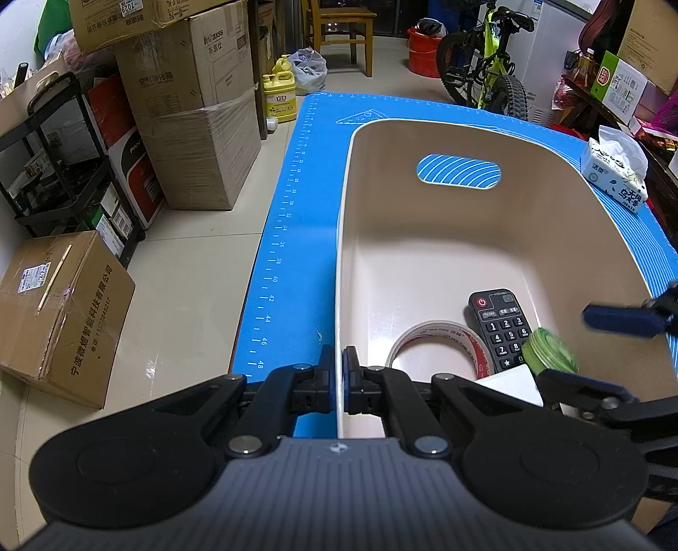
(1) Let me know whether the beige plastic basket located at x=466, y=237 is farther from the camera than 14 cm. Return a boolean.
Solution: True
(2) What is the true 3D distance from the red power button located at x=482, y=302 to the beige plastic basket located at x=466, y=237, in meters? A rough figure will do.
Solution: 0.08 m
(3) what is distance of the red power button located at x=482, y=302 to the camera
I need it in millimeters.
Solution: Looks like 246 mm.
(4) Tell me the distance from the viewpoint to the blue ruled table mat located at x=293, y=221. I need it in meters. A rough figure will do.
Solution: 0.32 m from the camera.
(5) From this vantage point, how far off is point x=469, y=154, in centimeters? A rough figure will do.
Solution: The depth is 24 cm.
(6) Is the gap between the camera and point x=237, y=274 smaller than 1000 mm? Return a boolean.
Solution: True
